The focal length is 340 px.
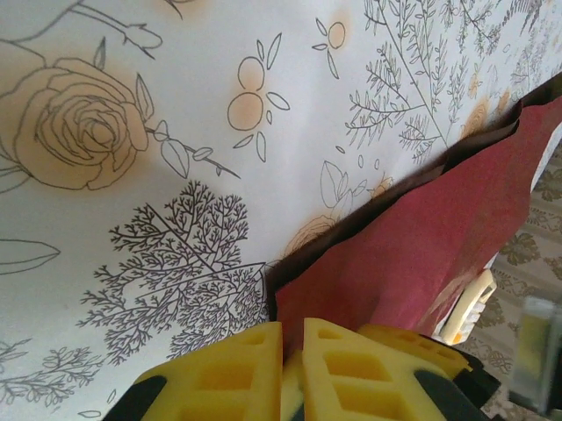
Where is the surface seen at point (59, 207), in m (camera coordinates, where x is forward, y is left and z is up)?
(0.073, 0.048, 0.001)

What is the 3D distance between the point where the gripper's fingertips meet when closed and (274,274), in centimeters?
4.8

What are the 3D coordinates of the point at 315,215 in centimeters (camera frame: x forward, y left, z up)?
(14.4, -1.3, -0.2)

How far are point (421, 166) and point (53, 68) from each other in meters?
0.189

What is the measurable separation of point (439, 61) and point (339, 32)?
8.4 cm

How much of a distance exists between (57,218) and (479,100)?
25.5cm

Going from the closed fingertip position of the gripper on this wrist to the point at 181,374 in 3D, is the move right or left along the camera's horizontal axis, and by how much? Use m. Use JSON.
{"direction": "left", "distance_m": 0.021}

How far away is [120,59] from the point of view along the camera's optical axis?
0.229 ft

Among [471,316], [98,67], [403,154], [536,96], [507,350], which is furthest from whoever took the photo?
[507,350]

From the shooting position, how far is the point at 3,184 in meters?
0.064

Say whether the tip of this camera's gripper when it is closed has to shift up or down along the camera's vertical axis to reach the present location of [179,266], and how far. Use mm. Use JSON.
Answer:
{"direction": "up", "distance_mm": 18}

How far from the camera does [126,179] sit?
0.081 metres

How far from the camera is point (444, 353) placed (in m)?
0.190

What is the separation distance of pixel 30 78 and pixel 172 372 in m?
0.060

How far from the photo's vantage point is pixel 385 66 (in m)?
0.138

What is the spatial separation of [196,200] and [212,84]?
0.105ft

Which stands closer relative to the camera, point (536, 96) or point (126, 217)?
point (126, 217)

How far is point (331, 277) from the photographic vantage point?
0.542 feet

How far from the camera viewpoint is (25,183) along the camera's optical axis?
0.067 m

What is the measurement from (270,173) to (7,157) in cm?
7.0

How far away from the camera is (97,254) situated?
0.273 feet

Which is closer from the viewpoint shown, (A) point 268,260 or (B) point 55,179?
(B) point 55,179

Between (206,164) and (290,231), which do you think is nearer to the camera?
(206,164)

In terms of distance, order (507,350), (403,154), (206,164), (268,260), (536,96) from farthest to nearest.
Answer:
(507,350), (536,96), (403,154), (268,260), (206,164)

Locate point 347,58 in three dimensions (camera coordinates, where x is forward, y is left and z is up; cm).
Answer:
(11.9, -2.2, 5.3)

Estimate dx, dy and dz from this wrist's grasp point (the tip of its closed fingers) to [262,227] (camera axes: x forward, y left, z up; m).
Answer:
(0.029, 0.010, 0.028)

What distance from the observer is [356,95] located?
0.131m
